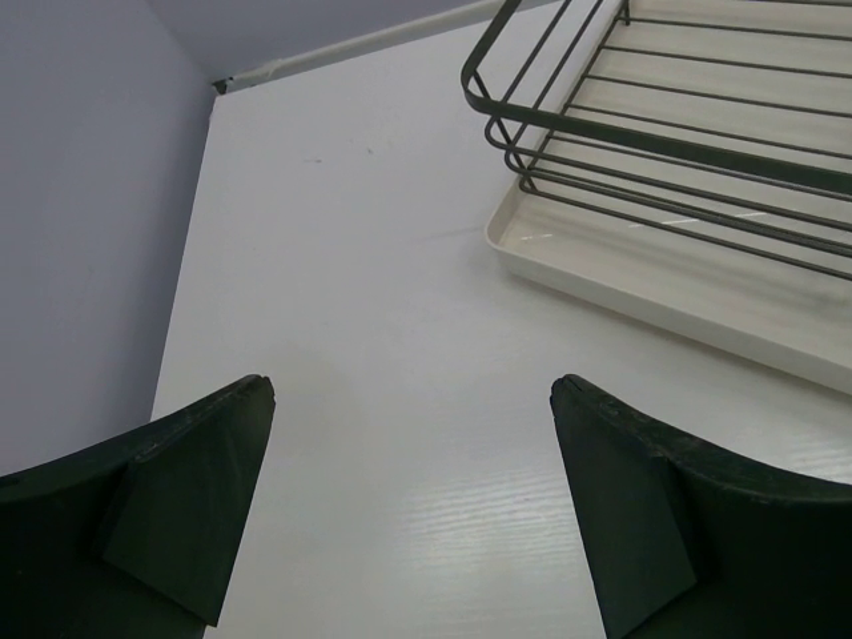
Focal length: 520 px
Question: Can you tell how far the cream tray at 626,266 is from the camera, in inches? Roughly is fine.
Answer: About 13 inches.

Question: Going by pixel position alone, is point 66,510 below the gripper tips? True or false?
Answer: True.

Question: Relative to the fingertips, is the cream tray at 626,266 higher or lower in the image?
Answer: Higher.

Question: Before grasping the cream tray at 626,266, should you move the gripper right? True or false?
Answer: True.

